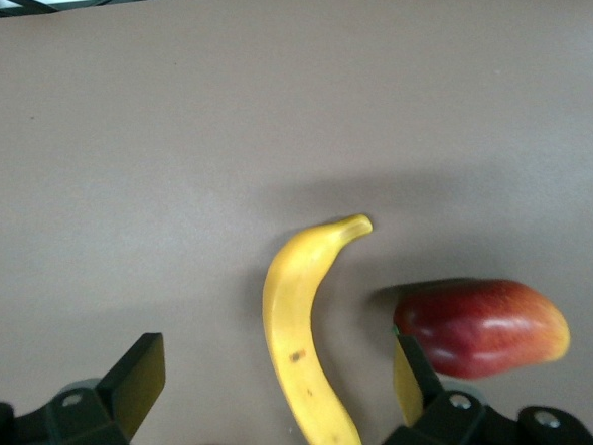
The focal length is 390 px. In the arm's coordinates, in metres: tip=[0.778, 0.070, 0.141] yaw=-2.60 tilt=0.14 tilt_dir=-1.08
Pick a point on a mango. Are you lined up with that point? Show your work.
Mango: pixel (482, 325)
Where the gripper would land: (287, 305)
Offset right in the image ~ 0.127 m
Offset up in the image ~ -0.011 m
Image right, in the arm's axes = (cos(yaw), sin(yaw)) = (cos(-2.60), sin(-2.60)) = (-0.857, -0.516)
Image up, in the arm's axes = (-sin(yaw), cos(yaw)) = (0.516, -0.857)
Move = offset right * image right + offset up * image up = 0.127 * (-0.857, -0.516) + (-0.011) * (0.516, -0.857) = (-0.115, -0.056) m
Target = tip + move = (0.778, 0.070) + (-0.115, -0.056) = (0.663, 0.014) m
Distance to move = sqrt((-0.115)**2 + (-0.056)**2) = 0.128 m
Lined up (within 0.02 m)? 0.128 >= 0.02, so no
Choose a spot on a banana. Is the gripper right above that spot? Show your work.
Banana: pixel (305, 340)
Where the gripper would land: (287, 305)
Offset right in the image ~ 0.012 m
Offset up in the image ~ -0.025 m
Image right, in the arm's axes = (cos(yaw), sin(yaw)) = (cos(-2.60), sin(-2.60)) = (-0.857, -0.516)
Image up, in the arm's axes = (-sin(yaw), cos(yaw)) = (0.516, -0.857)
Move = offset right * image right + offset up * image up = 0.012 * (-0.857, -0.516) + (-0.025) * (0.516, -0.857) = (-0.023, 0.015) m
Target = tip + move = (0.778, 0.070) + (-0.023, 0.015) = (0.755, 0.085) m
Distance to move = sqrt((-0.023)**2 + 0.015**2) = 0.027 m
Lined up (within 0.02 m)? 0.027 >= 0.02, so no
